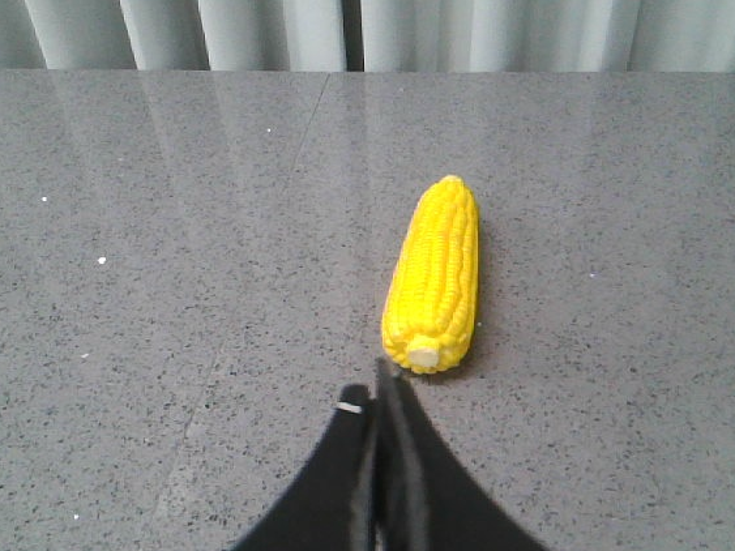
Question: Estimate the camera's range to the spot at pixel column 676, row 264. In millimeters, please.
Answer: About 427 mm.

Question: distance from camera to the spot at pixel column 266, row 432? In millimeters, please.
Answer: About 337 mm.

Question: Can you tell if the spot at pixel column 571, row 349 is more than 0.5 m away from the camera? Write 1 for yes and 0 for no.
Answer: 0

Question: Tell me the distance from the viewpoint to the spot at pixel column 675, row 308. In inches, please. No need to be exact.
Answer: About 16 in.

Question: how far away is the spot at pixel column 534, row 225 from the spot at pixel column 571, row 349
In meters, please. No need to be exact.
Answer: About 0.12 m.

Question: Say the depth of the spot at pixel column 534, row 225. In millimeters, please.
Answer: About 468 mm.

